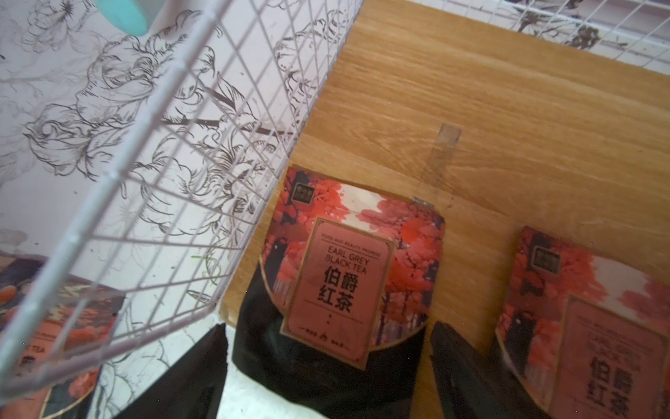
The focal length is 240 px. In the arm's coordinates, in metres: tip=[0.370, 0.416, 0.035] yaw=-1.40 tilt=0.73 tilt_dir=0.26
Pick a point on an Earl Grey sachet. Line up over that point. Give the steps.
Earl Grey sachet: pixel (344, 276)
Spot straight below the gripper: (331, 335)
Error right in the picture ≈ 0.006 m
Error up in the picture ≈ 0.023 m
Picture right, in the arm's axes = (cos(yaw), sin(yaw)) = (cos(-1.40), sin(-1.40)) = (0.170, -0.985)
Picture up, in the arm's axes = (-sin(yaw), cos(yaw)) = (0.985, 0.170)
Move = error right × picture right + error up × picture up = 0.006 × (0.170, -0.985) + 0.023 × (0.985, 0.170) = (0.024, -0.002) m
Target = tip + move = (0.370, 0.416) + (0.024, -0.002) = (0.394, 0.414) m
Length of the move = √(0.024² + (-0.002)²) = 0.024 m
Lined up before the move (within 0.02 m)? 0.024 ≥ 0.02, so no
